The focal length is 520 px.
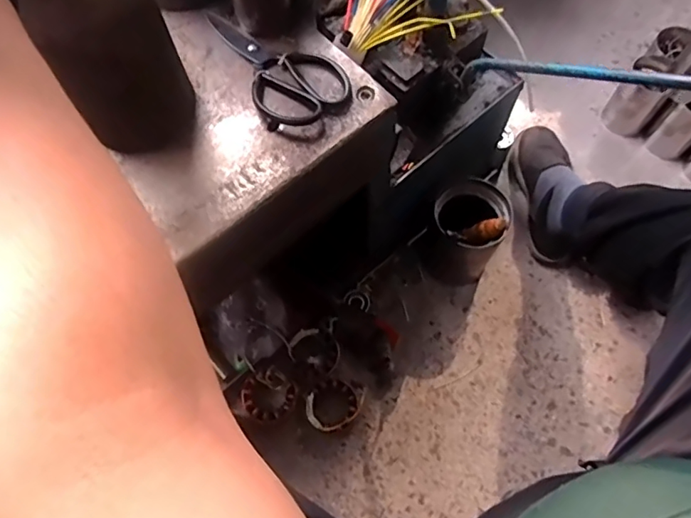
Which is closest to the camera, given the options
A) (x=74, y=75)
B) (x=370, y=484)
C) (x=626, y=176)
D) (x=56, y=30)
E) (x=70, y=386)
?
(x=70, y=386)

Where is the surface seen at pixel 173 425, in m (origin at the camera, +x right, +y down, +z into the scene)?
(-0.056, 0.055, 0.170)

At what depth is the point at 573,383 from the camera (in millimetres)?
855

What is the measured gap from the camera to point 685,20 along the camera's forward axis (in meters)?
1.185

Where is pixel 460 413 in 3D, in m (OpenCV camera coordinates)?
(0.186, 0.248, 0.834)

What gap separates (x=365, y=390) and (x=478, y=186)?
1.242ft

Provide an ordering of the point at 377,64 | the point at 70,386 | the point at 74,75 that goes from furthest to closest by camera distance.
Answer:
the point at 377,64 → the point at 74,75 → the point at 70,386

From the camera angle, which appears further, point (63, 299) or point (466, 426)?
point (466, 426)

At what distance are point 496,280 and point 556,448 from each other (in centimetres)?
29.0

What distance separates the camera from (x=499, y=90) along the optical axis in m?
0.781

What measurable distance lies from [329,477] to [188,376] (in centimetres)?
67.8

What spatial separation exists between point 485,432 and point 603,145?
606 mm

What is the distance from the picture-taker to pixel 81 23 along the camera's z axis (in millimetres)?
370

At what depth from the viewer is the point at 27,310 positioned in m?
0.161

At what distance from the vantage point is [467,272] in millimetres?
925

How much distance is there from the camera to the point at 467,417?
32.77 inches

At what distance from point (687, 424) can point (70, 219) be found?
526 millimetres

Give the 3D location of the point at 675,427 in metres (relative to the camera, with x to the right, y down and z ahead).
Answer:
(0.304, 0.155, 0.478)

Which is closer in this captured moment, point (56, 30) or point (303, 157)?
point (56, 30)

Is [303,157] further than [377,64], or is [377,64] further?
[377,64]

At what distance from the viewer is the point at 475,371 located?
0.862 metres

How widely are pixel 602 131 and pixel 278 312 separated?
2.377ft

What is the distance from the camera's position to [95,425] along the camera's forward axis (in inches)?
6.06
